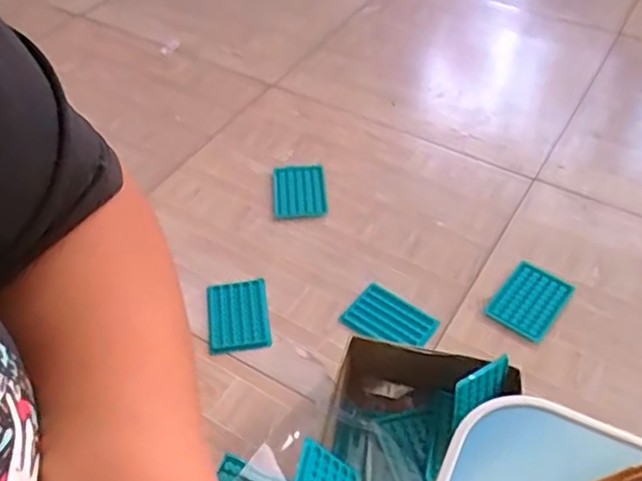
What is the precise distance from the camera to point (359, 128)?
1.347 m

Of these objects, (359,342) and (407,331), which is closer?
(359,342)

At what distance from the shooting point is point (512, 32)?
71.14 inches

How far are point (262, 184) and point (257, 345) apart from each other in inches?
13.50

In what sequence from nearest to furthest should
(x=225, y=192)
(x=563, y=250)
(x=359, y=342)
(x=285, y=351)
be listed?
(x=359, y=342)
(x=285, y=351)
(x=563, y=250)
(x=225, y=192)

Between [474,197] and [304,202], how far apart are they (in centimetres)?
30.6

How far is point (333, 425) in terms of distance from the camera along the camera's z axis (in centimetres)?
78.0

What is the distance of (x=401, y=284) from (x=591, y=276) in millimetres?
312

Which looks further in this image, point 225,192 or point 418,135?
point 418,135

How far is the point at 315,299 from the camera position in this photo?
1.050 metres

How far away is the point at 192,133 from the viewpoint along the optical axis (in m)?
1.349

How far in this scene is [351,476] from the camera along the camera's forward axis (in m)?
0.759

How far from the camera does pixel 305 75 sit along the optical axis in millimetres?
1485

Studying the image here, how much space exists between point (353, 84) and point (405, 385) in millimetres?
775

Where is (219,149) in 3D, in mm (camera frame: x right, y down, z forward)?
(-202, -179, 1294)

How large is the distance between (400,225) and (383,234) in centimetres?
3.7

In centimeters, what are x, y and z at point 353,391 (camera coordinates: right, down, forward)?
(4.4, 20.4, 88.5)

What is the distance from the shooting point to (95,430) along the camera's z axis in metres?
0.245

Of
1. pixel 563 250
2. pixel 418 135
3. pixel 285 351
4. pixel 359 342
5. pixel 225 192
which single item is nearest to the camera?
pixel 359 342

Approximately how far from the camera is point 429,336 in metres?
1.011

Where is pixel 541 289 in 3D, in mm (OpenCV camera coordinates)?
(356, 80, 1053)

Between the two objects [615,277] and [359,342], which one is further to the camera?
[615,277]

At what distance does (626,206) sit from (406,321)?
50.2 cm
